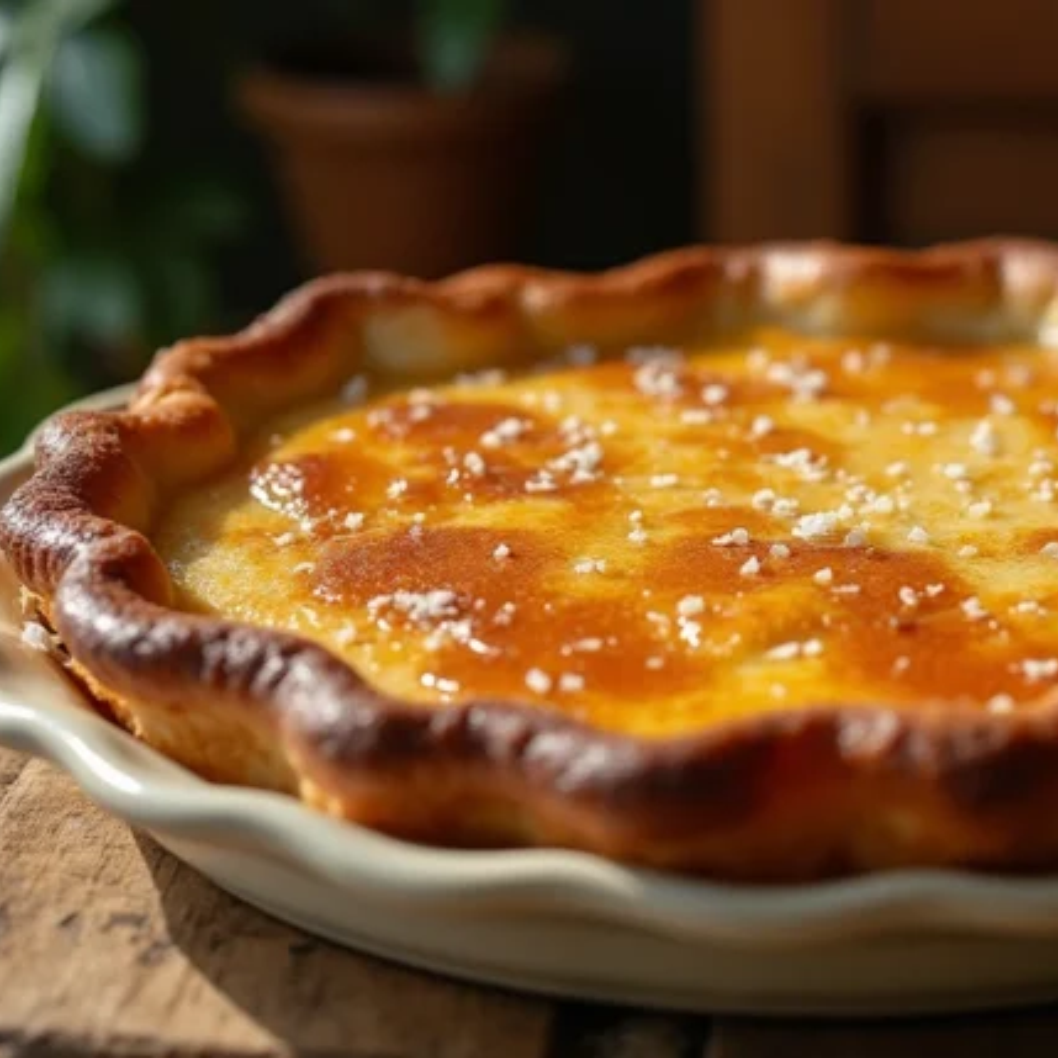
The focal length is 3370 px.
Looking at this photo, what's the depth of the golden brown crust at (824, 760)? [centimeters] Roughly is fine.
51
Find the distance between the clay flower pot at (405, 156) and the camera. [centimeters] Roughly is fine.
118
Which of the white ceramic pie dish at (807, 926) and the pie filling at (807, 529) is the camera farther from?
pie filling
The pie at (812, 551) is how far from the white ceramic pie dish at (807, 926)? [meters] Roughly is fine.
0.12
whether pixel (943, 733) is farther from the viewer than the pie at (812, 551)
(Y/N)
N
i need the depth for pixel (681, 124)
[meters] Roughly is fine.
1.34
